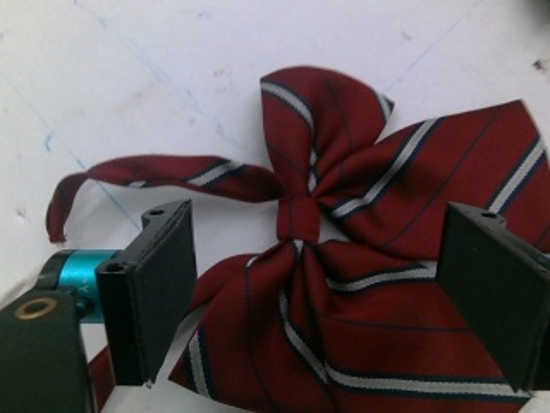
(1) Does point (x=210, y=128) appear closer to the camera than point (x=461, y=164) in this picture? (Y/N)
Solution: N
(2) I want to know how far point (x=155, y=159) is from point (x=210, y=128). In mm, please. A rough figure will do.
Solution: Somewhere around 32 millimetres.
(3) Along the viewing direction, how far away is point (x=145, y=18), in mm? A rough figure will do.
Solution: Roughly 184 millimetres from the viewpoint.
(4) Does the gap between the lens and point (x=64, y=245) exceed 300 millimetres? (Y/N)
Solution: N
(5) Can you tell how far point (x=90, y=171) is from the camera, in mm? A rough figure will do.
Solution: 147 millimetres, roughly.
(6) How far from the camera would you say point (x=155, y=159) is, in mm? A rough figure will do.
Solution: About 143 millimetres.
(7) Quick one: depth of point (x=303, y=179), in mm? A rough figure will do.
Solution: Its depth is about 137 millimetres.
